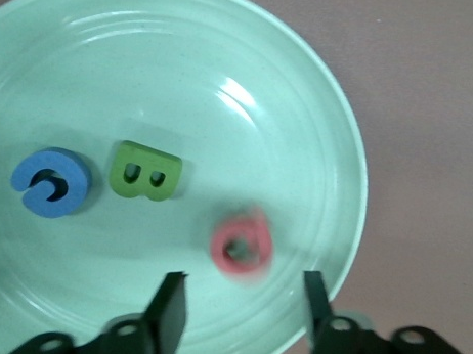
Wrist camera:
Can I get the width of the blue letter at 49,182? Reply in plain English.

That'd be about 31 mm.

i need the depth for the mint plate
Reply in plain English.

Depth: 187 mm.

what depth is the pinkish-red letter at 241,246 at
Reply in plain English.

Around 204 mm.

